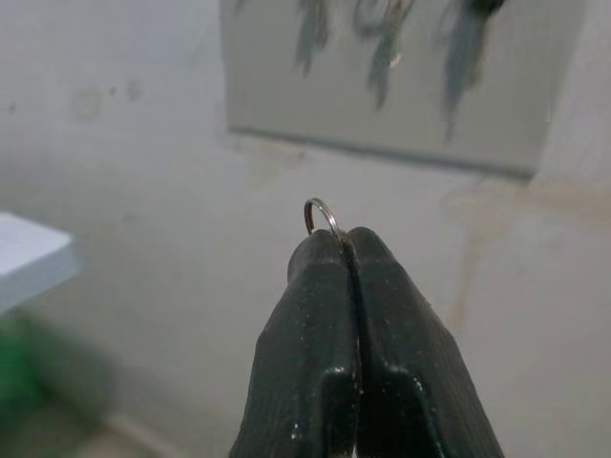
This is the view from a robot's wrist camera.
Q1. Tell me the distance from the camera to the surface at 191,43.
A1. 0.406 metres

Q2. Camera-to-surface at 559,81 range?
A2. 0.271 metres

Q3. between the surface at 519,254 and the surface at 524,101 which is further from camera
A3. the surface at 519,254

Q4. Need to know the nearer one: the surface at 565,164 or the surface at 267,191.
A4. the surface at 565,164

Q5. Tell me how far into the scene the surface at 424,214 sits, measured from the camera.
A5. 0.359 metres

